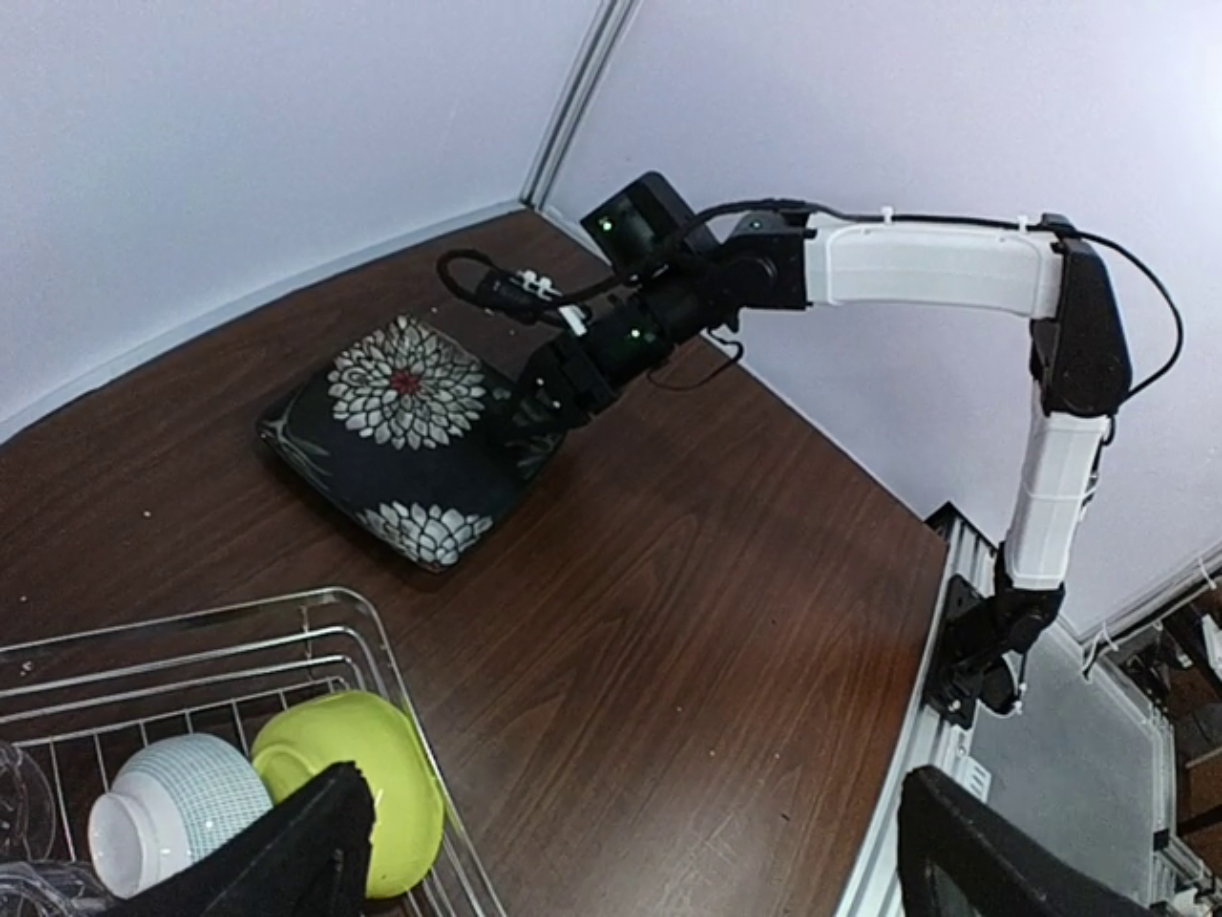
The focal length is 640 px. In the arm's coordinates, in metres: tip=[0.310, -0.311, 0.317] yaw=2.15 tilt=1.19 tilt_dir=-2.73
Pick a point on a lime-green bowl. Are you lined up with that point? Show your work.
Lime-green bowl: pixel (358, 726)
Going straight down, the gripper lands at: (426, 898)
Offset right in the picture ≈ -0.052 m
Offset up in the picture ≈ 0.068 m
Picture right, in the arm's axes = (cos(yaw), sin(yaw)) = (cos(2.15), sin(2.15)) = (-0.547, 0.837)
Picture up, in the arm's axes = (-sin(yaw), cos(yaw)) = (-0.837, -0.547)
Move = offset right · picture right + offset up · picture up = -0.052 · (-0.547, 0.837) + 0.068 · (-0.837, -0.547) = (-0.028, -0.081) m
Goal = tip + move = (0.310, -0.311) + (-0.028, -0.081) = (0.282, -0.392) m
Length of the move = √((-0.028)² + (-0.081)²) = 0.086 m
Lined up (within 0.02 m)? 0.086 ≥ 0.02, so no
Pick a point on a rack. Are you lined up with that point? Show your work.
Rack: pixel (86, 698)
Going straight down, the gripper lands at: (426, 898)
Offset right in the picture ≈ -0.232 m
Offset up in the picture ≈ 0.061 m
Picture right, in the arm's axes = (cos(yaw), sin(yaw)) = (cos(2.15), sin(2.15)) = (-0.547, 0.837)
Picture up, in the arm's axes = (-sin(yaw), cos(yaw)) = (-0.837, -0.547)
Move = offset right · picture right + offset up · picture up = -0.232 · (-0.547, 0.837) + 0.061 · (-0.837, -0.547) = (0.076, -0.228) m
Goal = tip + move = (0.310, -0.311) + (0.076, -0.228) = (0.386, -0.539) m
Length of the move = √(0.076² + (-0.228)²) = 0.240 m
Lined up (within 0.02 m)? 0.240 ≥ 0.02, so no
